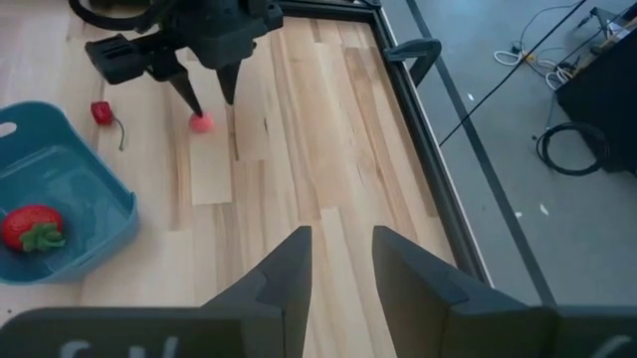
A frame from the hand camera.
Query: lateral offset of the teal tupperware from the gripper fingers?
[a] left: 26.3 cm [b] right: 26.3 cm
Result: [a] left: 26.3 cm
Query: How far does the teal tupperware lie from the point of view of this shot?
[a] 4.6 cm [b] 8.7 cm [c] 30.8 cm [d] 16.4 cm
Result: [c] 30.8 cm
